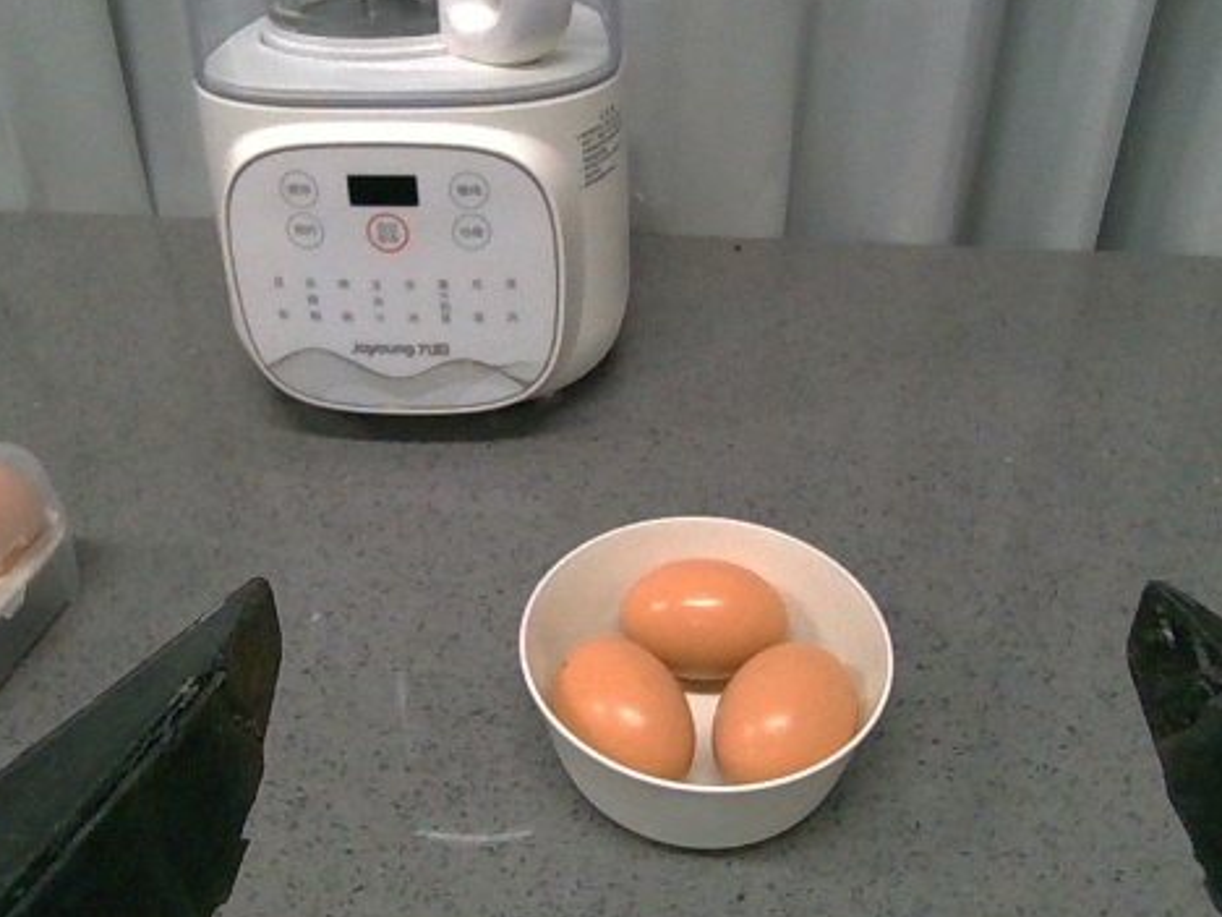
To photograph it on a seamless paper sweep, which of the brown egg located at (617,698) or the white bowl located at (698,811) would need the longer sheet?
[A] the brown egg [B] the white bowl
[B]
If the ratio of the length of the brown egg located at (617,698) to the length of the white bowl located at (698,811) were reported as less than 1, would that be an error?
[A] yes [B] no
[B]
